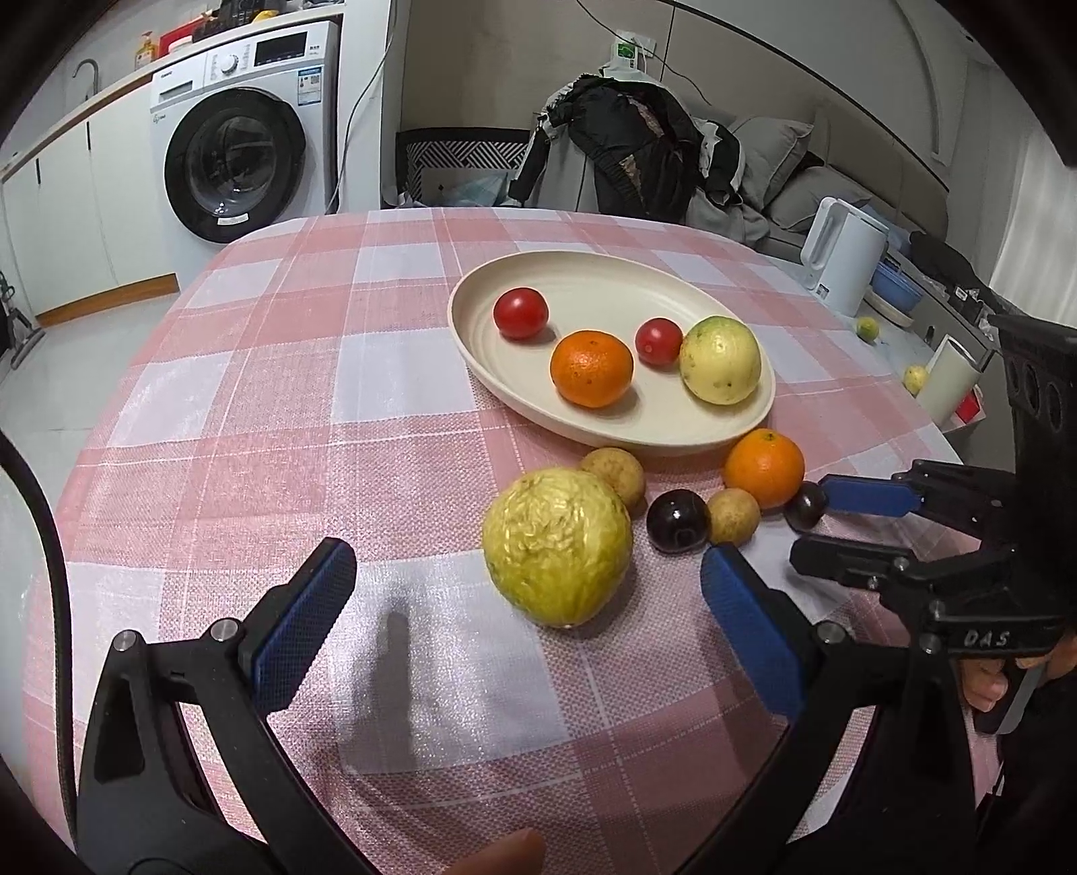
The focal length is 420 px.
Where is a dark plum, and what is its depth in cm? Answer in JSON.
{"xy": [678, 517], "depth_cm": 14.4}
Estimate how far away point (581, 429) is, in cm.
16.2
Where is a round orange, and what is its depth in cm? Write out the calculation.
Location: (592, 365)
Endpoints: (551, 358), (631, 379)
Size in the image = √((631 − 551)² + (379 − 358)²) = 83 px
Actual size ≈ 4.0 cm
Distance = focal length × actual size ÷ size in the image = 420 × 4.0 ÷ 83 = 20.2 cm
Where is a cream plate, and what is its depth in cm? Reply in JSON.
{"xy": [604, 293], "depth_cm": 29.0}
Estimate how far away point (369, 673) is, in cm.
10.9
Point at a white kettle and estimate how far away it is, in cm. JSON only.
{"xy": [843, 250], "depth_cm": 58.1}
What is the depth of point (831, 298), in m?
0.644
